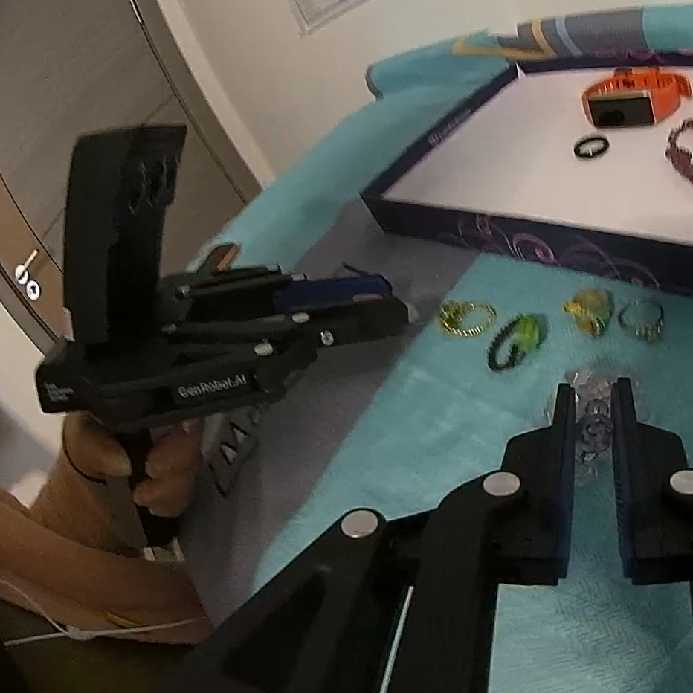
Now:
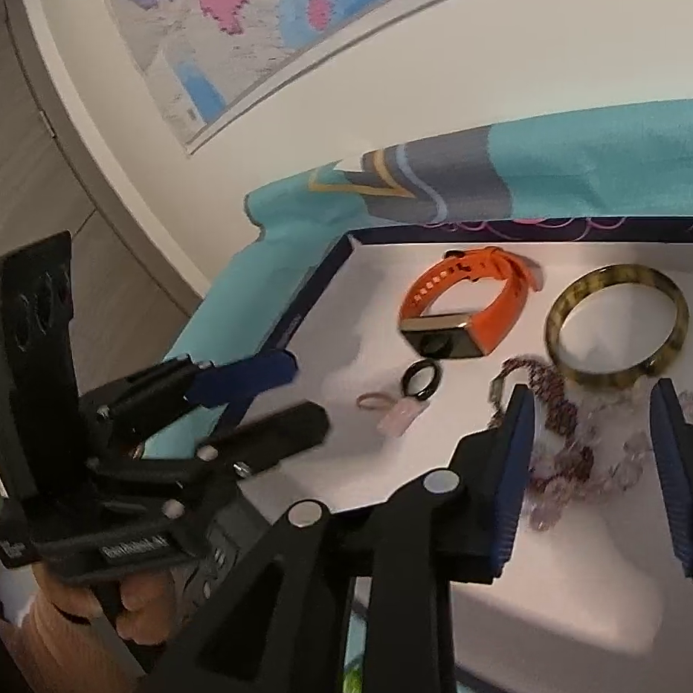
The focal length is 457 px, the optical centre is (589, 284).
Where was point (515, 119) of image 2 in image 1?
[664, 5]
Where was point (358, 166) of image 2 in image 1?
[514, 32]
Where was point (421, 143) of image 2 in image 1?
[580, 17]
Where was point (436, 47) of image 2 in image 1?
out of view
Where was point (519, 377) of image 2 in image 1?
[683, 133]
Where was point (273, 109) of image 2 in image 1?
out of view
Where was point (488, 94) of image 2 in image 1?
out of view
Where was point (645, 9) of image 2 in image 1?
out of view
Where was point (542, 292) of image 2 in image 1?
out of view
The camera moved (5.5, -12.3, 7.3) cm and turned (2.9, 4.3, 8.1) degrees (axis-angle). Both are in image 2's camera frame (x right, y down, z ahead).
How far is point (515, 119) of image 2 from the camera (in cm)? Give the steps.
Match in image 1: (664, 5)
Lens distortion: too large to triangulate
Estimated depth ≈ 28.6 cm
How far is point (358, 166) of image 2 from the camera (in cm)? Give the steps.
Match in image 1: (514, 32)
Lens distortion: too large to triangulate
Estimated depth ≈ 34.8 cm
